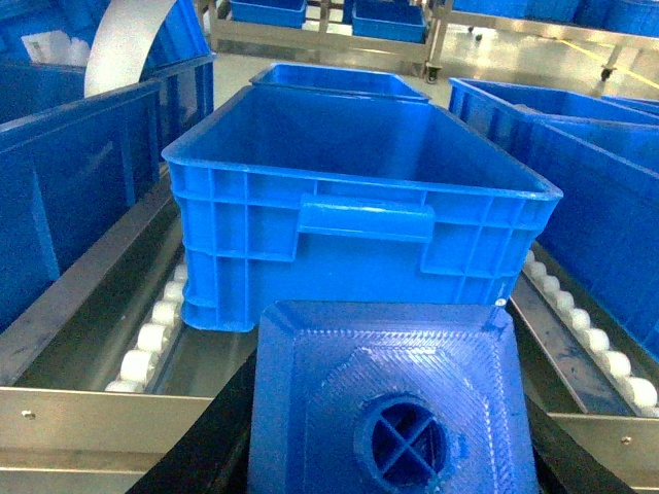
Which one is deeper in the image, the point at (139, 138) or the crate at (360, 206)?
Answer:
the point at (139, 138)
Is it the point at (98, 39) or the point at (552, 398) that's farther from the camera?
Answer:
the point at (98, 39)
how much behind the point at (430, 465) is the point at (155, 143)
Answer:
about 0.581 metres
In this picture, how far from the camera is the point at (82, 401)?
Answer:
about 0.292 metres
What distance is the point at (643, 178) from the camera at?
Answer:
about 0.441 metres
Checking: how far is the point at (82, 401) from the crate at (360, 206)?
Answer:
about 0.243 metres
